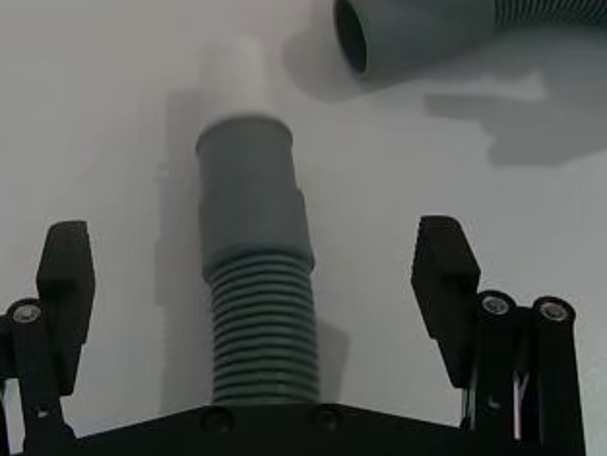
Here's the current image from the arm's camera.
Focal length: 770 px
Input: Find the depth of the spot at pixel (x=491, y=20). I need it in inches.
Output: Maybe 8 in.
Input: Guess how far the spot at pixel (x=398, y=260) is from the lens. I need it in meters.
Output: Depth: 0.19 m.
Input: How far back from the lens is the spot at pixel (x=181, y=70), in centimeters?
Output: I'd say 20 cm.
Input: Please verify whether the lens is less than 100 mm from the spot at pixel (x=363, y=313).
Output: no
